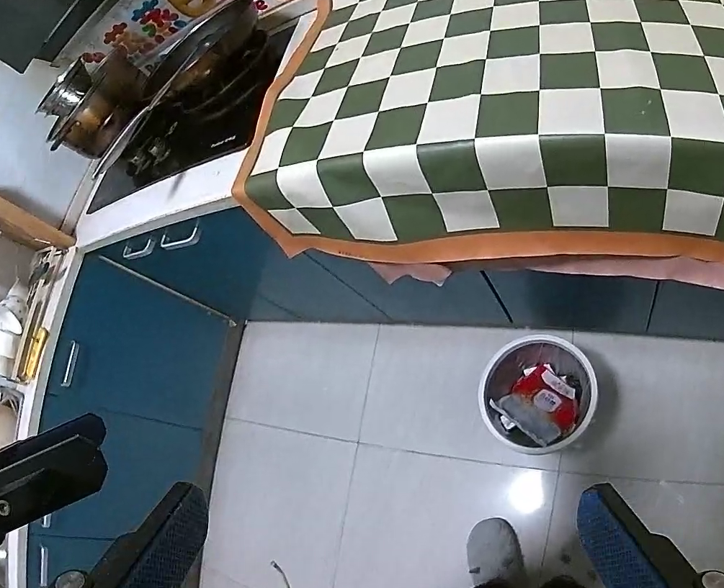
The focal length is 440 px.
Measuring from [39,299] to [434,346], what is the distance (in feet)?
3.825

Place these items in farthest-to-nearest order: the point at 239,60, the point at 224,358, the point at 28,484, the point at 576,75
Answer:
1. the point at 224,358
2. the point at 239,60
3. the point at 576,75
4. the point at 28,484

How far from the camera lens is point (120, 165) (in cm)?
106.0

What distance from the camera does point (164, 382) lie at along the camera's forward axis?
1334 mm

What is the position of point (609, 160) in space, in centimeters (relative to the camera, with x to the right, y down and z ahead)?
(26.7, -15.9, 42.3)

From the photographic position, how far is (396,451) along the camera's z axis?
1193 millimetres

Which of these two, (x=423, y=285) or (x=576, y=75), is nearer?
(x=576, y=75)

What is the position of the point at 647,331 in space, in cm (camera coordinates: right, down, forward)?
(68.3, 6.9, 90.7)

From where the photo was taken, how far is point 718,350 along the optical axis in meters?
0.851

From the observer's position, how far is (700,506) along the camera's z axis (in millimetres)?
735

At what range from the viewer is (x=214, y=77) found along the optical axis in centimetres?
74.3

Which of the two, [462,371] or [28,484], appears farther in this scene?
[462,371]

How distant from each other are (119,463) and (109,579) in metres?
1.342

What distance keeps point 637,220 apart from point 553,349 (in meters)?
0.456

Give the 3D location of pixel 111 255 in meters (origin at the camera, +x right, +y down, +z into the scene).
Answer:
(-0.695, -0.130, 1.092)

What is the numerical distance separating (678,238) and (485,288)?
1.506 ft

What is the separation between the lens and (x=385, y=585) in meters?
1.041

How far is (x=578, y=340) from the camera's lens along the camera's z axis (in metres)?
1.056

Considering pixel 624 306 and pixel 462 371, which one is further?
pixel 462 371

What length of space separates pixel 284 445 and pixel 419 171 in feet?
3.682

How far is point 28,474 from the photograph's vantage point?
0.097 m

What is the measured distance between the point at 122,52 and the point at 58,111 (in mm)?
219

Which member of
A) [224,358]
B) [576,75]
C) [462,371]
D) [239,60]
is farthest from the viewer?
[224,358]
